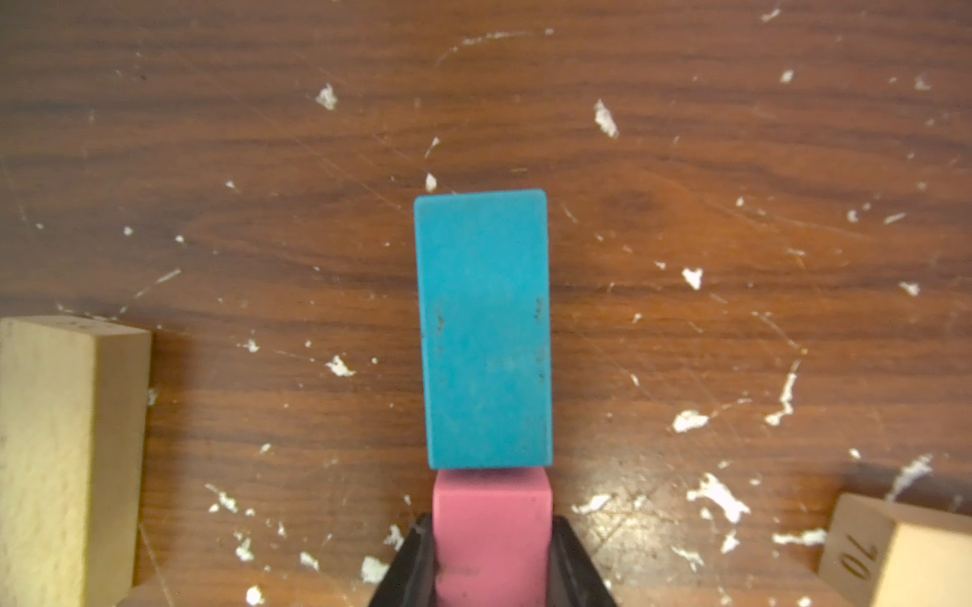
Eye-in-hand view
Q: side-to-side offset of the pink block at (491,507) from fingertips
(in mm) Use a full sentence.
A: The lateral shift required before the jaws line up with the pink block is 1 mm right.
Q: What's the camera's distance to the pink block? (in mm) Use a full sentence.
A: As far as I can tell, the pink block is 77 mm from the camera.
